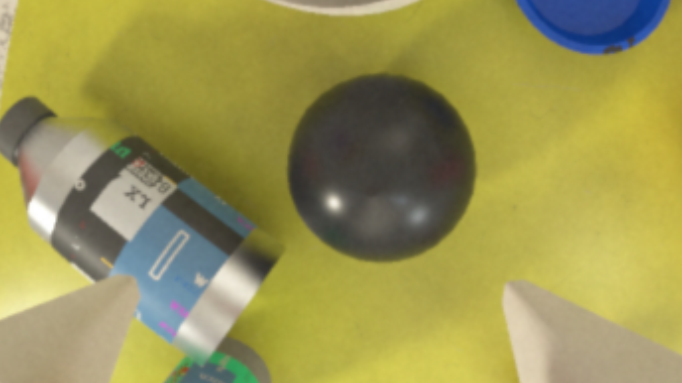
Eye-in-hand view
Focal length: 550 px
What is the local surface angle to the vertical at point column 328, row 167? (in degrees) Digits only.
63
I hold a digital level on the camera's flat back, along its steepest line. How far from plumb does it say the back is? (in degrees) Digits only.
73
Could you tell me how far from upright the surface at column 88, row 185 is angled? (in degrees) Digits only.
57
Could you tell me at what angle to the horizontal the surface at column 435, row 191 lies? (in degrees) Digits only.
35
